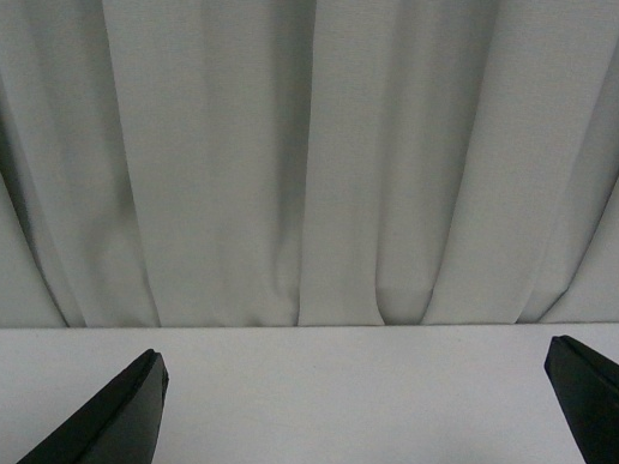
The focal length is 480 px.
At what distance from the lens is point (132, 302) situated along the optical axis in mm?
472

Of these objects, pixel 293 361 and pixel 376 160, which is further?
pixel 293 361

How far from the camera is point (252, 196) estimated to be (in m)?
0.392

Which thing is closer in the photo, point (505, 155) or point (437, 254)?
point (505, 155)

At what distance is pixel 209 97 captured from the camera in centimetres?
34.1

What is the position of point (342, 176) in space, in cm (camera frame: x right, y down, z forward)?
(2.5, -4.2, 36.8)

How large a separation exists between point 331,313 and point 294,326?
0.152 ft

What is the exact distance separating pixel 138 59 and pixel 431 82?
0.671 ft

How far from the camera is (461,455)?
0.373m

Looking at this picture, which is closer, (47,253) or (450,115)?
(450,115)

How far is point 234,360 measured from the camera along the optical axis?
454 millimetres

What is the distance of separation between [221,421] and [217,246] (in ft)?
0.491

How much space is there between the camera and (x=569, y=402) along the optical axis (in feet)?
0.298

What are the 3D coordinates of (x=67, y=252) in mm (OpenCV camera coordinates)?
(-217, 18, 420)

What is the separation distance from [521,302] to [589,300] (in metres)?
0.071

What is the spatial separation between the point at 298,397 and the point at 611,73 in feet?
1.147

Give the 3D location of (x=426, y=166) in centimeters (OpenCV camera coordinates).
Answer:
(9.3, -5.2, 38.5)

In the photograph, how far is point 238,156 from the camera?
0.370 m

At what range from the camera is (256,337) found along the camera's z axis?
1.582 feet

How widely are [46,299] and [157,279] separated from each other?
12.7cm

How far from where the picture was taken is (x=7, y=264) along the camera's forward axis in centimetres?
43.6
